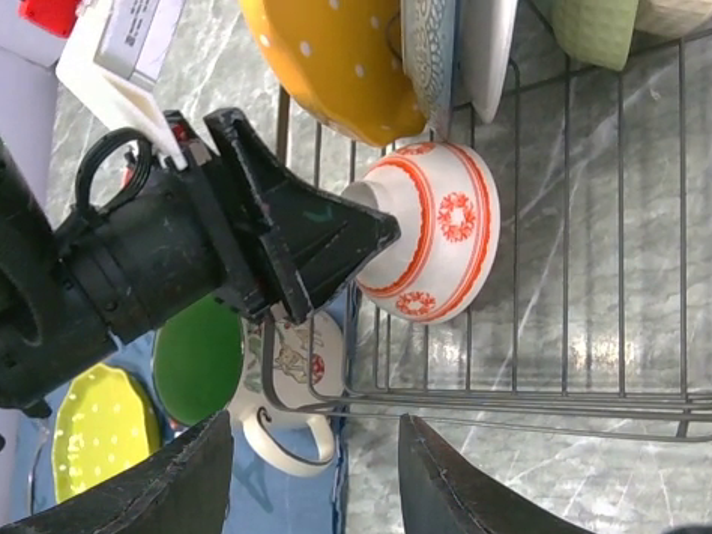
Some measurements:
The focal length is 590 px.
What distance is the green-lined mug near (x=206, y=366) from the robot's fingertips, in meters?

About 0.320 meters from the green-lined mug near (x=206, y=366).

